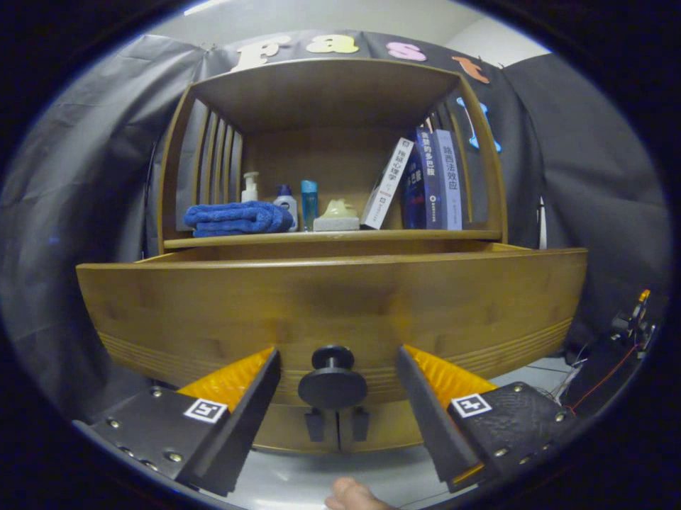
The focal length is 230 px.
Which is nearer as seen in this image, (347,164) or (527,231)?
(347,164)

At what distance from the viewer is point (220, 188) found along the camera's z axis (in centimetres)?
49.3

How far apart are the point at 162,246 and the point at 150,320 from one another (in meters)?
0.211

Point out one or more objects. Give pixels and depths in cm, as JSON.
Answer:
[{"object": "folded blue towel", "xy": [240, 217], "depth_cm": 34.4}, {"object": "countertop", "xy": [333, 236], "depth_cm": 29.5}, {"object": "pump bottle", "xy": [250, 187], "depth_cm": 55.0}]

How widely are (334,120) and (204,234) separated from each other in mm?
507

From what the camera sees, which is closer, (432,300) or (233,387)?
(233,387)

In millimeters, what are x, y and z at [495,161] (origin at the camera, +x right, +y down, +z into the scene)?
(248, -176, 281)

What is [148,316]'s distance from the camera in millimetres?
135

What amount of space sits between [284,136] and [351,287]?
66.9cm

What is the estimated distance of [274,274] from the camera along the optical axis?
0.133m

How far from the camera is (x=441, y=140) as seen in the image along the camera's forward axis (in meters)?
0.403

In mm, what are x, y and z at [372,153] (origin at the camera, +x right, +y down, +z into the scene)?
(96, -349, 628)

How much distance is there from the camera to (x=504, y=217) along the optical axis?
0.293m

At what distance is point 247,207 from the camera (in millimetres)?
350

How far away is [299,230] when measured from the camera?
59.9 cm

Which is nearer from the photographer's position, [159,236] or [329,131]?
[159,236]

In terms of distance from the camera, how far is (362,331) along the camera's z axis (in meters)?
0.140

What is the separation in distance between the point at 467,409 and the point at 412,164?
1.793 ft
